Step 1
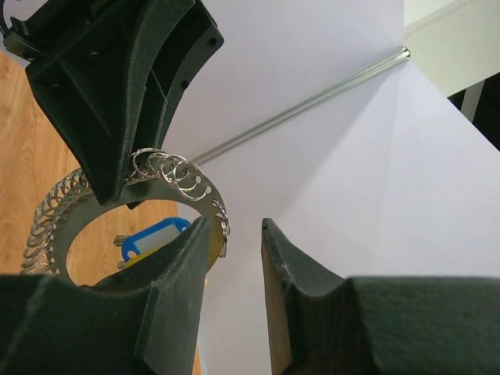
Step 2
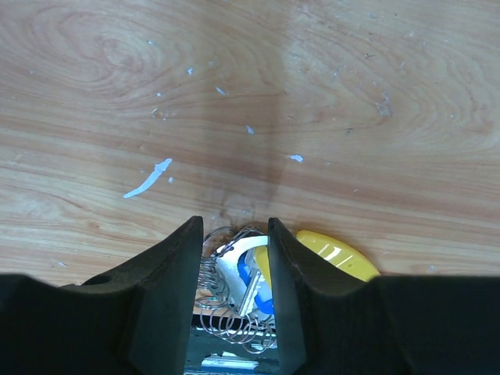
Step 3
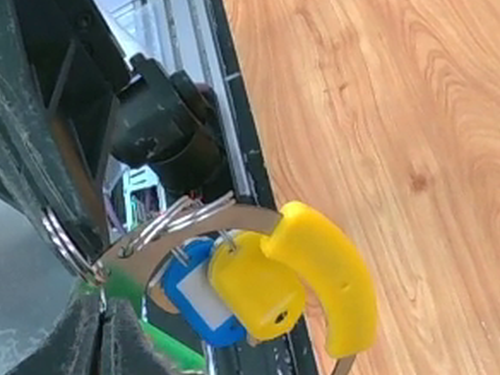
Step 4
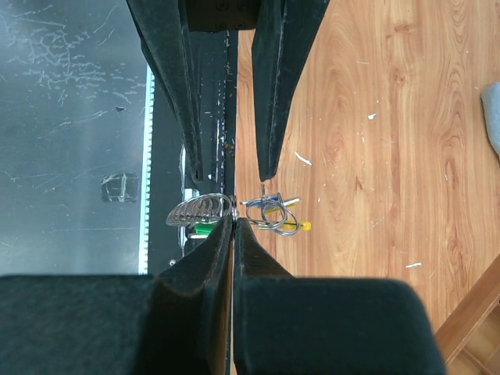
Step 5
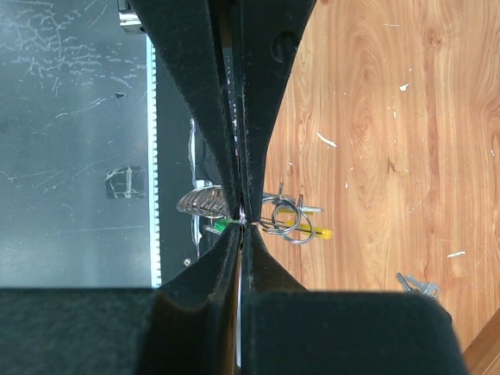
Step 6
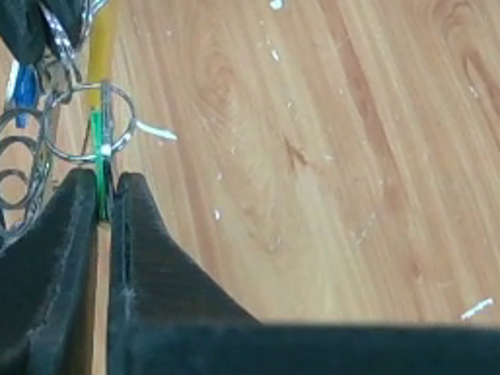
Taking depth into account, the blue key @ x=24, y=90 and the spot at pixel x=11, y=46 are 0.015 m apart.
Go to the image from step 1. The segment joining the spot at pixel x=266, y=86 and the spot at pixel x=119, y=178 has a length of 0.893 m.
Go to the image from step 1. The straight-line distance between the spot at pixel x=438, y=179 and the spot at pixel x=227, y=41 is 0.676 m.
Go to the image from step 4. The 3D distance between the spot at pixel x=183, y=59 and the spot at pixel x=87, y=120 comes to 0.456 m.
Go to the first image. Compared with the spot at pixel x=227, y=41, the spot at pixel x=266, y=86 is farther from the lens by 0.153 m.
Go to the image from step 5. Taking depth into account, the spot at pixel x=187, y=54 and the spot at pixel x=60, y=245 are 0.490 m apart.
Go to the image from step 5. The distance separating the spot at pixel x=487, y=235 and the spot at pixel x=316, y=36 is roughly 0.380 m.
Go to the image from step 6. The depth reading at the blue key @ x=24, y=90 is 0.158 m.
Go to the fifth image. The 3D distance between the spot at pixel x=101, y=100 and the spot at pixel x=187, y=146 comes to 0.144 m.
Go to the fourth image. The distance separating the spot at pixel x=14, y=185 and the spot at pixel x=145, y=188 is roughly 0.209 m.
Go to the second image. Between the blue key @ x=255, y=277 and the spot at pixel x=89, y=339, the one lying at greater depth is the blue key @ x=255, y=277.
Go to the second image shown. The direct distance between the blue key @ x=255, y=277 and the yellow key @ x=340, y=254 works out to 0.050 m.
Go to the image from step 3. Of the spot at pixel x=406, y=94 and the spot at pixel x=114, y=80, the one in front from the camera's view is the spot at pixel x=114, y=80.
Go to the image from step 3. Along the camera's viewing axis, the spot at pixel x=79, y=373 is 0.094 m out.
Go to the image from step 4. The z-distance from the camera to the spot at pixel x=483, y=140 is 0.509 m.
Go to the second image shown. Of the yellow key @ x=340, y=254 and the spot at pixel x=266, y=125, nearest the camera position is the spot at pixel x=266, y=125.
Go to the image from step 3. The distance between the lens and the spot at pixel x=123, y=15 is 0.849 m.
